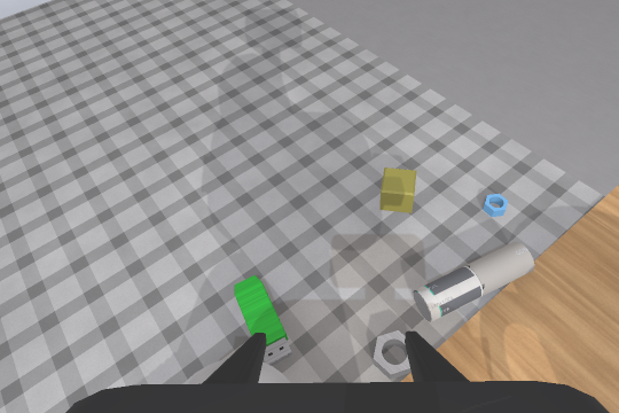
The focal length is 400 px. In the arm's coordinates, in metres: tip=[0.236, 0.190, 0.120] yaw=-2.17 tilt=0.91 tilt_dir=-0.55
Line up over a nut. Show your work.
Nut: at (382, 364)
Spot straight below the gripper: (347, 393)
Offset right in the image ≈ 0.018 m
Offset up in the image ≈ 0.011 m
Image right, in the arm's axes = (cos(yaw), sin(yaw)) = (cos(-2.17), sin(-2.17)) = (-0.564, -0.826)
Image up, in the arm's axes = (-sin(yaw), cos(yaw)) = (0.826, -0.564)
Move = offset right × image right + offset up × image up = 0.018 × (-0.564, -0.826) + 0.011 × (0.826, -0.564) = (-0.001, -0.021) m
New position = tip + move = (0.236, 0.190) + (-0.001, -0.021) = (0.235, 0.169) m
Distance to move = √((-0.001)² + (-0.021)²) = 0.021 m
Lined up before the move (within 0.02 m)? 0.021 ≥ 0.02, so no
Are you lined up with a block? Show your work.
Block: at (398, 189)
Spot straight below the gripper: (347, 393)
Offset right in the image ≈ 0.035 m
Offset up in the image ≈ 0.111 m
Image right, in the arm's axes = (cos(yaw), sin(yaw)) = (cos(-2.17), sin(-2.17)) = (-0.564, -0.826)
Image up, in the arm's axes = (-sin(yaw), cos(yaw)) = (0.826, -0.564)
Move = offset right × image right + offset up × image up = 0.035 × (-0.564, -0.826) + 0.111 × (0.826, -0.564) = (0.072, -0.092) m
New position = tip + move = (0.236, 0.190) + (0.072, -0.092) = (0.308, 0.098) m
Distance to move = √(0.072² + (-0.092)²) = 0.117 m
Lined up (within 0.02 m)? 0.117 ≥ 0.02, so no
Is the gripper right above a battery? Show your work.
Battery: at (472, 281)
Spot straight below the gripper: (347, 393)
Offset right in the image ≈ 0.067 m
Offset up in the image ≈ 0.048 m
Image right, in the arm's axes = (cos(yaw), sin(yaw)) = (cos(-2.17), sin(-2.17)) = (-0.564, -0.826)
Image up, in the arm's axes = (-sin(yaw), cos(yaw)) = (0.826, -0.564)
Move = offset right × image right + offset up × image up = 0.067 × (-0.564, -0.826) + 0.048 × (0.826, -0.564) = (0.002, -0.082) m
New position = tip + move = (0.236, 0.190) + (0.002, -0.082) = (0.238, 0.108) m
Distance to move = √(0.002² + (-0.082)²) = 0.082 m
Lined up (within 0.02 m)? 0.082 ≥ 0.02, so no
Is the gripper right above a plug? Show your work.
Plug: at (263, 318)
Spot straight below the gripper: (347, 393)
Offset right in the image ≈ -0.043 m
Offset up in the image ≈ 0.037 m
Image right, in the arm's axes = (cos(yaw), sin(yaw)) = (cos(-2.17), sin(-2.17)) = (-0.564, -0.826)
Image up, in the arm's axes = (-sin(yaw), cos(yaw)) = (0.826, -0.564)
Move = offset right × image right + offset up × image up = -0.043 × (-0.564, -0.826) + 0.037 × (0.826, -0.564) = (0.055, 0.015) m
New position = tip + move = (0.236, 0.190) + (0.055, 0.015) = (0.291, 0.205) m
Distance to move = √(0.055² + 0.015²) = 0.057 m
Lined up (within 0.02 m)? 0.057 ≥ 0.02, so no
